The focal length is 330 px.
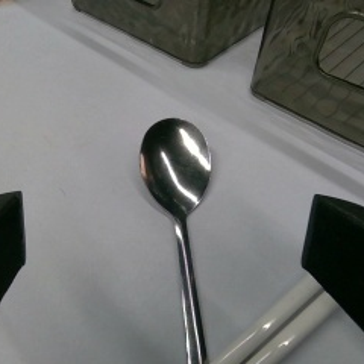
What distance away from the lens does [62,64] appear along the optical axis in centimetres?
23.2

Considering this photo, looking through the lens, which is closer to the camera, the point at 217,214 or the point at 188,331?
the point at 188,331

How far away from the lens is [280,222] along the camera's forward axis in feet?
0.527

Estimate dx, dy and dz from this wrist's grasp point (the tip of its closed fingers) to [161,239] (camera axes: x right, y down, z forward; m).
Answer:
(-0.001, 0.019, 0.038)

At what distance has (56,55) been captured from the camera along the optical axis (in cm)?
23.9

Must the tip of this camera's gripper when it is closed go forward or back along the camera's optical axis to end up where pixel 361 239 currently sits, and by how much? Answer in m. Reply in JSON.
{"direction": "back", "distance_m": 0.033}

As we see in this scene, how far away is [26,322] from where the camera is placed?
123 millimetres

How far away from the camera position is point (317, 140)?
195mm

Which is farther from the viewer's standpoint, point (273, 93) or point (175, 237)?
point (273, 93)

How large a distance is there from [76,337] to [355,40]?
0.795 ft

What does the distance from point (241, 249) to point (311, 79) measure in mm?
101

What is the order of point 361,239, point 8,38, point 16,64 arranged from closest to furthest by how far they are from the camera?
point 361,239, point 16,64, point 8,38

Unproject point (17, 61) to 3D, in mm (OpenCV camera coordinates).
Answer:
(-124, -91, 232)

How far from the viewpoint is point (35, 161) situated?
174 millimetres

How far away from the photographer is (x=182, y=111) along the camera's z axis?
205 mm

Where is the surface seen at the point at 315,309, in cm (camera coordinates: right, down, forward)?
(5.1, 4.9, 13.5)

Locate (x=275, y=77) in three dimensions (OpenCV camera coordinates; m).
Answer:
(0.053, -0.060, 0.201)

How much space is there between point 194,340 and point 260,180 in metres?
0.086

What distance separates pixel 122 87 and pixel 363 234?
0.578ft

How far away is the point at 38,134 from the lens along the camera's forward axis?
187mm

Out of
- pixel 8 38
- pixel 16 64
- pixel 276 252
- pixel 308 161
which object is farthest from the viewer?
pixel 8 38

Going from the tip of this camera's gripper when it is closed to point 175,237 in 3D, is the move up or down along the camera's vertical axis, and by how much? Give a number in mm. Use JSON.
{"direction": "down", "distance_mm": 19}

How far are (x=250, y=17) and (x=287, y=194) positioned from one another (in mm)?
147

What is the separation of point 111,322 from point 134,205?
55 millimetres

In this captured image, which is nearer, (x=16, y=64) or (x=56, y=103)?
(x=56, y=103)

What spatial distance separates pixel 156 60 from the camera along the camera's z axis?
0.237 metres

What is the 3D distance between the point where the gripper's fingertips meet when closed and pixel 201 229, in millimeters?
49
